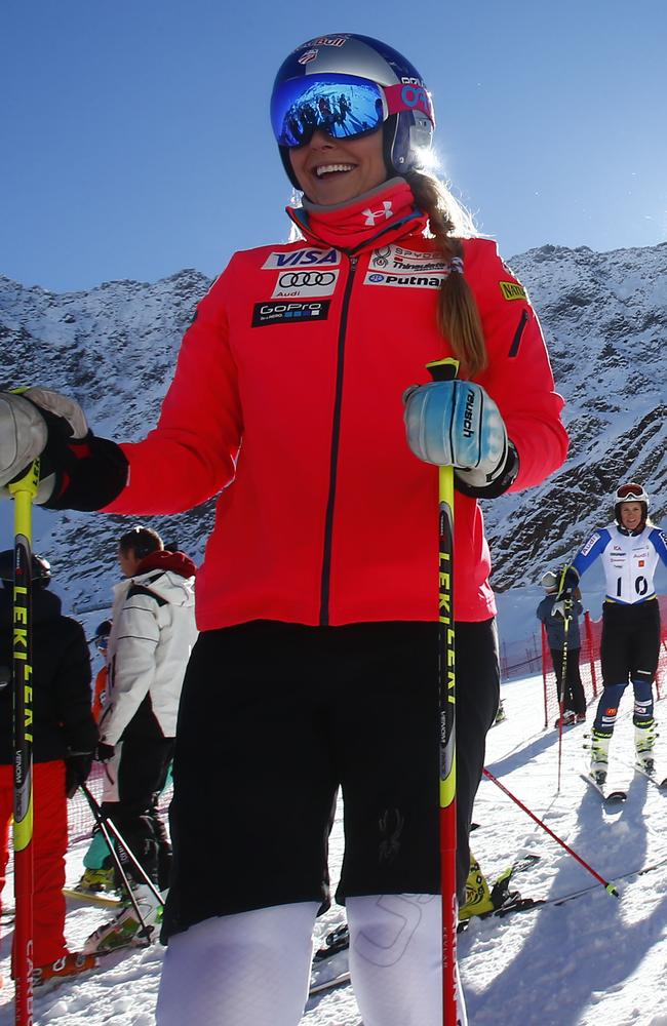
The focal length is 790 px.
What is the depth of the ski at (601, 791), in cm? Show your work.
Opposite edges: (579, 775), (626, 797)
Actual size ≈ 37.7 cm
Size in the image = sqrt((626 - 579)^2 + (797 - 775)^2) = 52 px
Distance from the camera = focal length * actual size / size in the image = 790 * 37.7 / 52 = 572.8 cm
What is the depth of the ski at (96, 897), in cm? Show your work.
Opposite edges: (63, 892), (121, 903)
Actual size ≈ 38.0 cm
Size in the image = sqrt((121 - 63)^2 + (903 - 892)^2) = 59 px
Distance from the camera = focal length * actual size / size in the image = 790 * 38.0 / 59 = 508.8 cm
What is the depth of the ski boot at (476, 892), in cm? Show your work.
Opposite edges: (473, 855), (460, 922)
Actual size ≈ 33.5 cm
Size in the image = sqrt((473 - 460)^2 + (922 - 855)^2) = 68 px
Distance from the camera = focal length * actual size / size in the image = 790 * 33.5 / 68 = 389.2 cm
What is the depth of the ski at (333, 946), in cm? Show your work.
Opposite edges: (346, 925), (313, 963)
Actual size ≈ 23.4 cm
Size in the image = sqrt((346 - 313)^2 + (963 - 925)^2) = 50 px
Distance from the camera = focal length * actual size / size in the image = 790 * 23.4 / 50 = 369.7 cm
